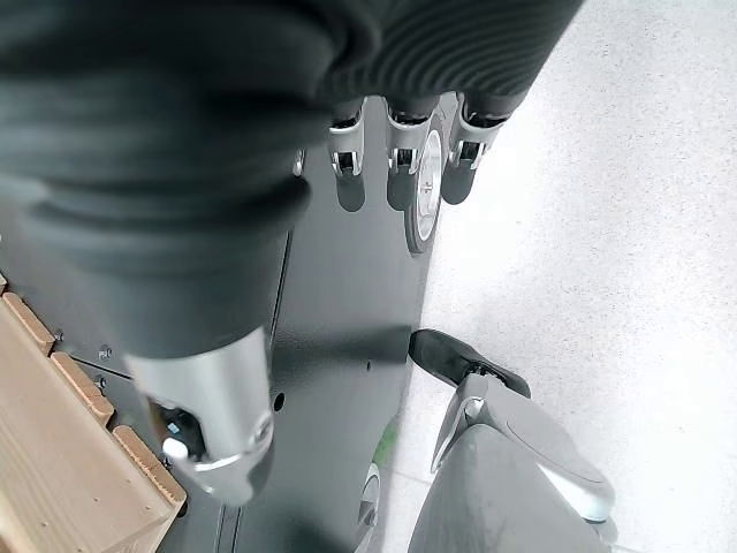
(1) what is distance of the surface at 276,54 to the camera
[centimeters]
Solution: Roughly 4.7cm.
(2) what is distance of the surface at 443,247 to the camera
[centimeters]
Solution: Roughly 62.3cm.
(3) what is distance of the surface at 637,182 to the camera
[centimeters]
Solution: Roughly 54.1cm.
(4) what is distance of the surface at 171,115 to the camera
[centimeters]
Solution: Roughly 4.3cm.
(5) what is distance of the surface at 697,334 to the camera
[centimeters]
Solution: Roughly 51.3cm.
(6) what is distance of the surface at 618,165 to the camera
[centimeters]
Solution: Roughly 54.9cm.
